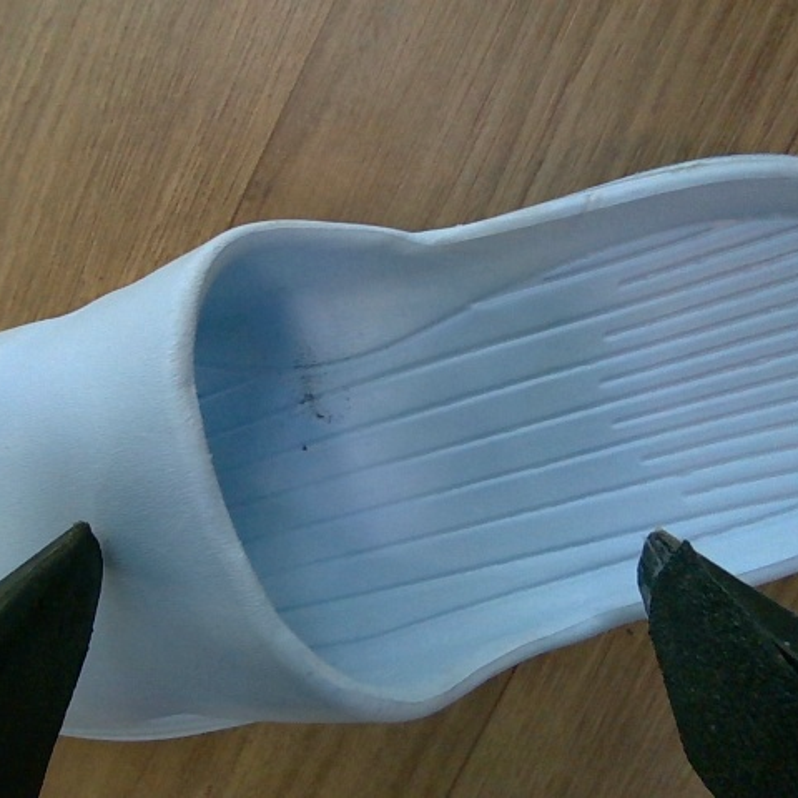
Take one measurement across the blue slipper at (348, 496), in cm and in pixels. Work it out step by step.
Real span ≈ 8.3 cm
Endpoints: (309, 222), (380, 721)
Apparent span = √((380 - 309)² + (721 - 222)²) = 504 px
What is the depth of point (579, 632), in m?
0.13
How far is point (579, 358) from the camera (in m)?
0.13
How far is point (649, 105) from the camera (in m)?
0.14
